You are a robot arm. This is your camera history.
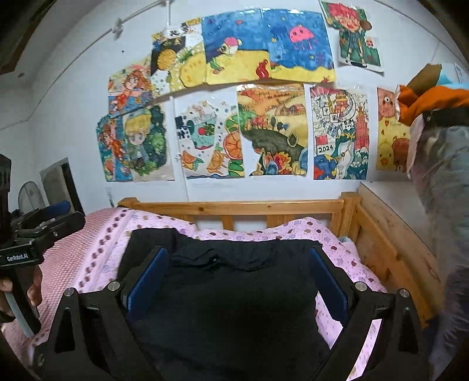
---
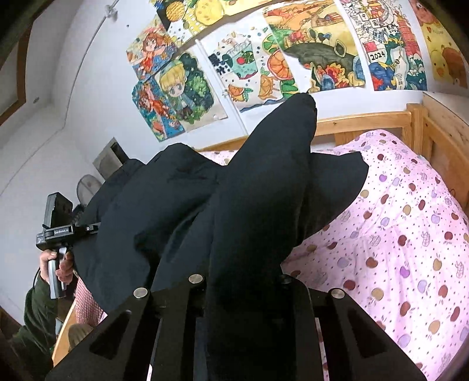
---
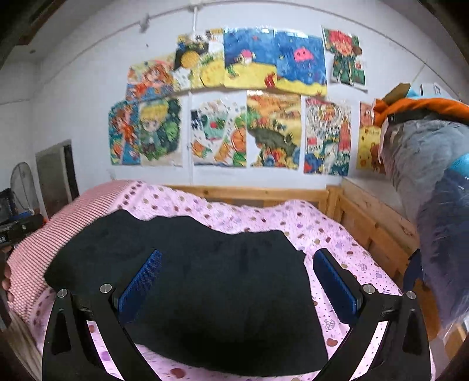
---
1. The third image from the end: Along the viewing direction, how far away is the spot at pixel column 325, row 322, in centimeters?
about 24.8 centimeters
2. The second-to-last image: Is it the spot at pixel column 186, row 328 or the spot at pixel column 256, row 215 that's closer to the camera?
the spot at pixel column 186, row 328
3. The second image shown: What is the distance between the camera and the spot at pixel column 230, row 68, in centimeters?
about 55.5 centimeters
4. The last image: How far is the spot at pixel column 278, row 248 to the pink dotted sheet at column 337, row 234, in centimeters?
about 22.6 centimeters
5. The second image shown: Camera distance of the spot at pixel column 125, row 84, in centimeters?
about 75.5 centimeters
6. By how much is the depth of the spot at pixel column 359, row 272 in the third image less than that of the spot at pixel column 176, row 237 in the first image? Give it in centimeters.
18.0 centimeters
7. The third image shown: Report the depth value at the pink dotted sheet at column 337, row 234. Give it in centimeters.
about 45.0 centimeters
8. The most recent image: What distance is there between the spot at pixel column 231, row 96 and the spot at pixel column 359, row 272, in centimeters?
about 82.3 centimeters
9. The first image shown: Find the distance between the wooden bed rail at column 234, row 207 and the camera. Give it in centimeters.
about 72.0 centimeters
